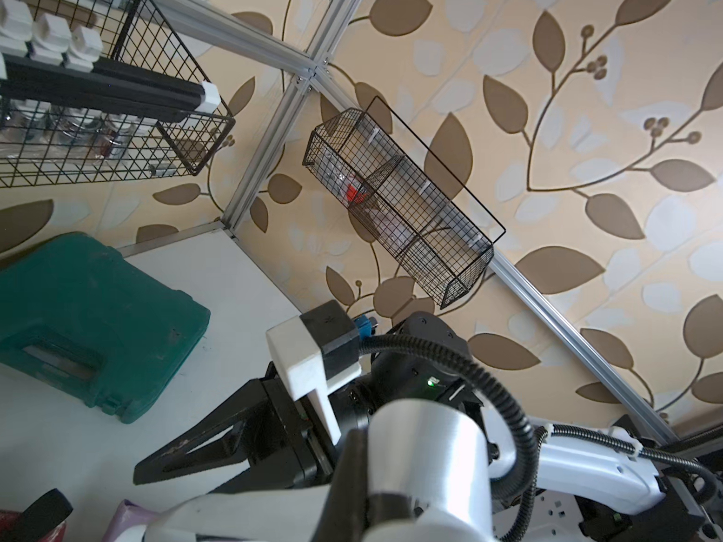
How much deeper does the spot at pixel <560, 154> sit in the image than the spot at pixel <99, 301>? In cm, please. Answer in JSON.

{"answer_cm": 8.8}

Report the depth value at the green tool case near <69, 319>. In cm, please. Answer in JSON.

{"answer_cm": 42.1}

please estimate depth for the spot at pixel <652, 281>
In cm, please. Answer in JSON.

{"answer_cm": 55.0}

